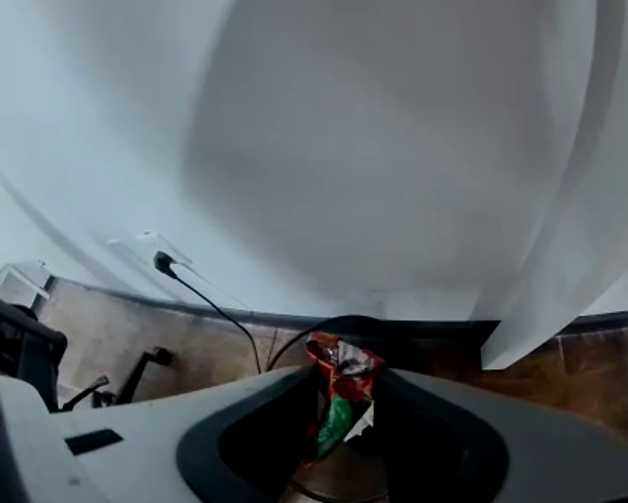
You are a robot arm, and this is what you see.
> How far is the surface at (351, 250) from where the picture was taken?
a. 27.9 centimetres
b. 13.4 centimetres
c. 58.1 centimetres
a
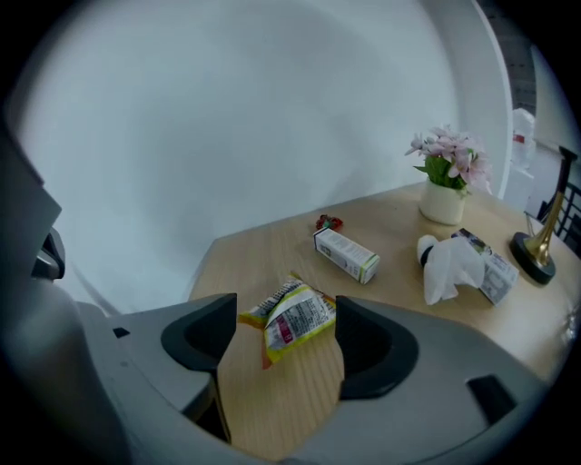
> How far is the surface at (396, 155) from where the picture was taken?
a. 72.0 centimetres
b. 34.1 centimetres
b
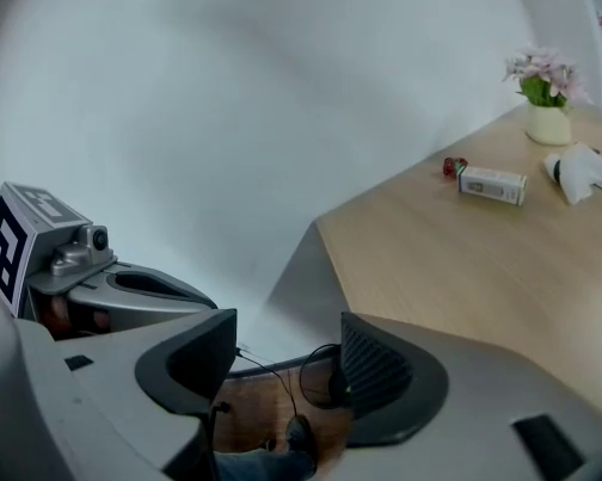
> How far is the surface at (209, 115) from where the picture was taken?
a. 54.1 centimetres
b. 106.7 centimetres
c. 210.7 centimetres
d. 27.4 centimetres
d
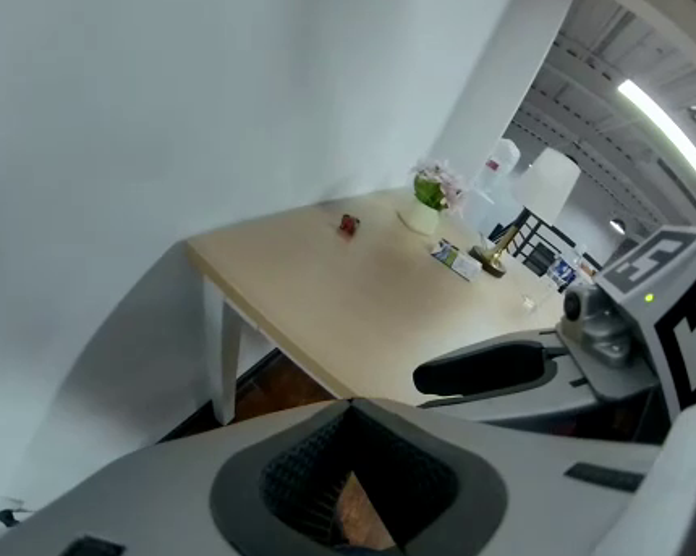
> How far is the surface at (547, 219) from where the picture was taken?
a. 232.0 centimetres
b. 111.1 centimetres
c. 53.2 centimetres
c
